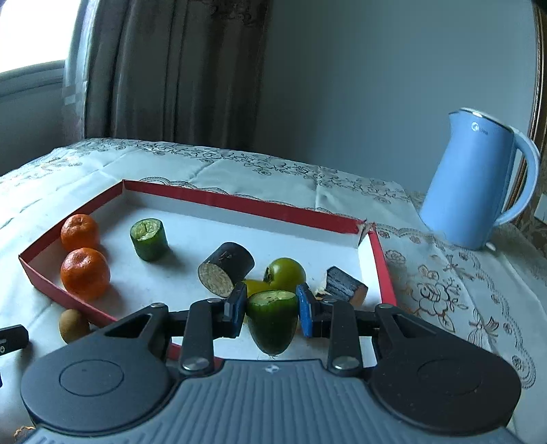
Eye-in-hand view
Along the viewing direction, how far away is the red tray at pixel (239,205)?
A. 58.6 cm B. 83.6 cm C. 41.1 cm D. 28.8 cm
D. 28.8 cm
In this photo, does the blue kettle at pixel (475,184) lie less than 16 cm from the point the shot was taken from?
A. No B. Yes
A. No
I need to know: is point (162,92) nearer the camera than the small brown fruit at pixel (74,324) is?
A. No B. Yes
A. No
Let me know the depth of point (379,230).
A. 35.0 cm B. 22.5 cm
A. 35.0 cm
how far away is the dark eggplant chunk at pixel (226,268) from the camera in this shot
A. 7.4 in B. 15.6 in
A. 7.4 in
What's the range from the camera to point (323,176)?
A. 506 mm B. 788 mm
A. 506 mm
